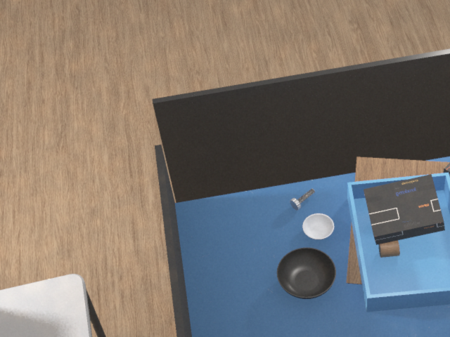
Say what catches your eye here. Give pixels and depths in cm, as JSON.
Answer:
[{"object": "box", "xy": [403, 209], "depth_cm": 258.0}, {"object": "bolt", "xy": [301, 199], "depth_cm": 277.1}]

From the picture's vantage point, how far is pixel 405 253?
2.638 m

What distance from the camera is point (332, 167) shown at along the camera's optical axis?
3291 millimetres

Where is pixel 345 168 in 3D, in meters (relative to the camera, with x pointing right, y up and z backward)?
(0.436, -0.001, -3.308)

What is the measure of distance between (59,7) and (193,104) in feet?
5.873

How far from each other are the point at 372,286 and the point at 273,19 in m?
1.989

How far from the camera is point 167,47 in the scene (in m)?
4.223

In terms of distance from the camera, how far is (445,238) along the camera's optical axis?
265.8 centimetres

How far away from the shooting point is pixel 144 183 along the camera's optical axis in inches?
146.90

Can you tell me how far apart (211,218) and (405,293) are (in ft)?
2.112

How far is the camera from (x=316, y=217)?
2735mm

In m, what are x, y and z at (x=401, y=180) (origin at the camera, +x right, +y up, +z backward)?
(0.525, -0.034, -2.717)

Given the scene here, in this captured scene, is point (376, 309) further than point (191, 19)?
No

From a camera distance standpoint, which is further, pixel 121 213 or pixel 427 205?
pixel 121 213

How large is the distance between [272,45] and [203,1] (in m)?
0.464

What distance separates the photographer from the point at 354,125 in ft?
10.264

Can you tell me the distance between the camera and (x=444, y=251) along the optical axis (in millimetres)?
2630

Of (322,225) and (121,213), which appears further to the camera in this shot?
(121,213)
